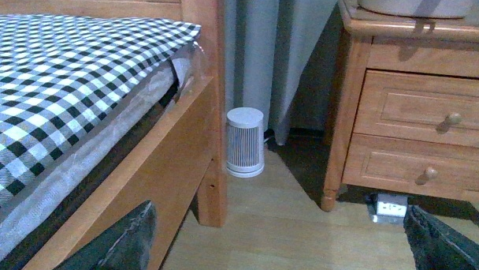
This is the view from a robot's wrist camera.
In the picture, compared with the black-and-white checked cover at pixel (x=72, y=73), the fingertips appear lower.
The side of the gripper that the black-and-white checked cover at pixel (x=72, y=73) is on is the left.
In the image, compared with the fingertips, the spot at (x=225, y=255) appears lower.
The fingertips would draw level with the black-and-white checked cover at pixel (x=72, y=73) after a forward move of 8.1 in.
